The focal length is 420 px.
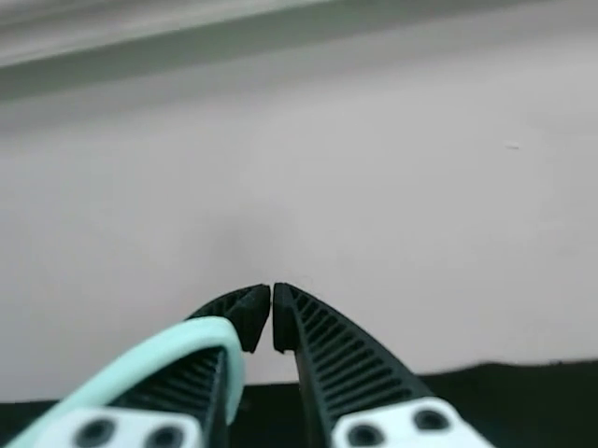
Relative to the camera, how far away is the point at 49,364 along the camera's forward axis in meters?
0.264

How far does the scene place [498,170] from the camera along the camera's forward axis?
245mm

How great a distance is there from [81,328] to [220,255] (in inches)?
3.82

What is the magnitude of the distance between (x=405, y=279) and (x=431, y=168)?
0.069m

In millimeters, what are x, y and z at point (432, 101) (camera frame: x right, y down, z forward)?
(71, -71, 243)

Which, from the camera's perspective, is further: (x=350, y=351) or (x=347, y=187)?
(x=347, y=187)

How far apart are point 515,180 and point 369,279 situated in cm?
10.3

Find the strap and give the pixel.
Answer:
(160, 355)

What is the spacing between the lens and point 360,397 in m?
0.086

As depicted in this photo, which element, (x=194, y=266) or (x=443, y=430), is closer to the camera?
(x=443, y=430)

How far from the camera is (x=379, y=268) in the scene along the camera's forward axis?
25.8 cm

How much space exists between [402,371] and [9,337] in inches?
10.51

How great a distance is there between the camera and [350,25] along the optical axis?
0.240 metres

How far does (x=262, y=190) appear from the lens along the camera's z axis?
250mm

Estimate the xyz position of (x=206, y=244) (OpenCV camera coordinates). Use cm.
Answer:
(-6.2, 1.2, 25.2)

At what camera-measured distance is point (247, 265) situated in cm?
25.1

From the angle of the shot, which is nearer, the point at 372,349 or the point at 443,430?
the point at 443,430

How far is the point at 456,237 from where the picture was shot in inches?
10.09
